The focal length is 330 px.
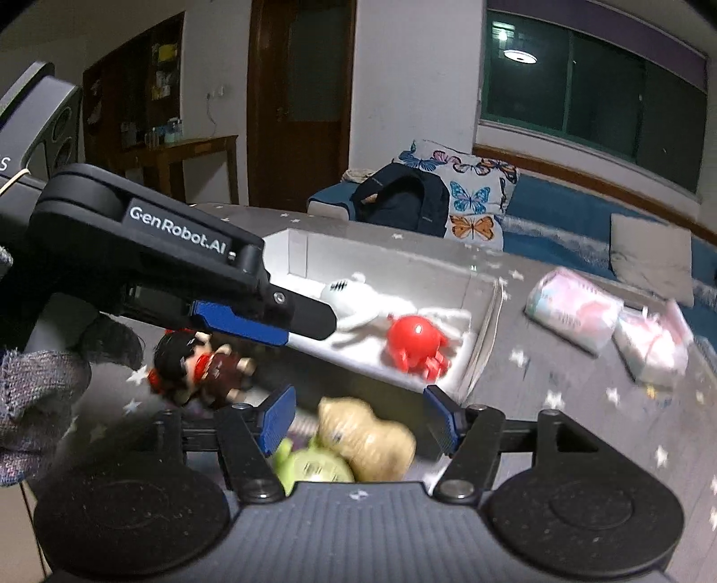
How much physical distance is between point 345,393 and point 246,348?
9.4cm

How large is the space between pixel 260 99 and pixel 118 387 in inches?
98.68

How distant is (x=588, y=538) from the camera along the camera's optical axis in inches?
1.34

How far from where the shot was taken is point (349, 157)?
2056mm

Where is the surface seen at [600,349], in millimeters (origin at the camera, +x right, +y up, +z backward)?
(295, -47, -328)

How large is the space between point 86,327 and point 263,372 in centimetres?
17.6

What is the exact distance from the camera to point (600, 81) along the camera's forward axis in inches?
61.52

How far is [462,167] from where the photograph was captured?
5.084ft

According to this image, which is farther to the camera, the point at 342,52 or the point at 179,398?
the point at 342,52

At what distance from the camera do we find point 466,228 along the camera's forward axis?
4.906 ft

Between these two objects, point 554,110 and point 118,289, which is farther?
point 554,110

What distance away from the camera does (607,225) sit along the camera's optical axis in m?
1.479

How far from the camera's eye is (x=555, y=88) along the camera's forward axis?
69.58 inches

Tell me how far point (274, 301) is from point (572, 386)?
12.46 inches

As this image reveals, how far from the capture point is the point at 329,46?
1.871 m

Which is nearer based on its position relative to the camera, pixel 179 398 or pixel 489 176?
pixel 179 398

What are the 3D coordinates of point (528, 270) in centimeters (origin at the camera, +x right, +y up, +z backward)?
(30.2, 7.3, -54.0)

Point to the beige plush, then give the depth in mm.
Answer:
(371, 437), 199 mm

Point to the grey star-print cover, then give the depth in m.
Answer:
(559, 372), 0.316 m
